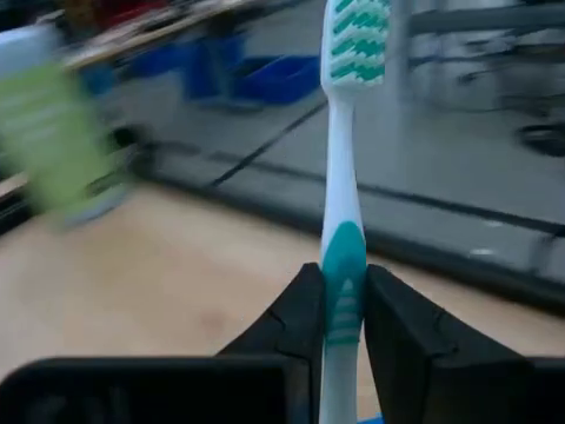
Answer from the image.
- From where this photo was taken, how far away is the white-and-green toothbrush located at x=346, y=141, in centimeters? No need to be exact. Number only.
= 10
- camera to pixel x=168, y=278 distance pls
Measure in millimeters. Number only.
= 372
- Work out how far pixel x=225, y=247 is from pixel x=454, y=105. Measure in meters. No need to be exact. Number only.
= 2.40
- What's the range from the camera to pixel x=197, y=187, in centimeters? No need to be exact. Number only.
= 47
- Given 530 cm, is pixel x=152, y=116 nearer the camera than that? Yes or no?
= yes
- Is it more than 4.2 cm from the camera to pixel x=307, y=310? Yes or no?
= yes
